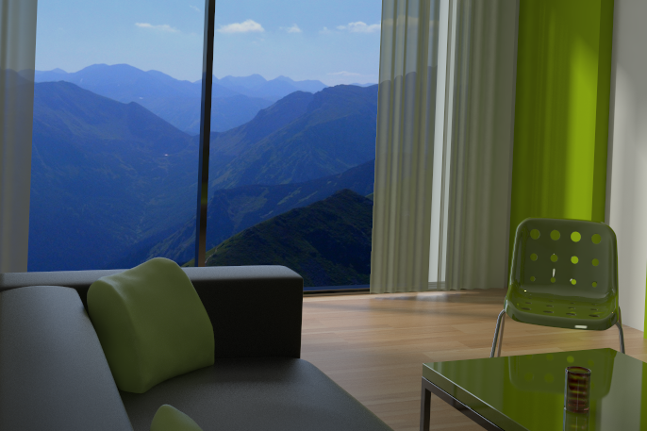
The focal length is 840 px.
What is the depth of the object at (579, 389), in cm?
251.0
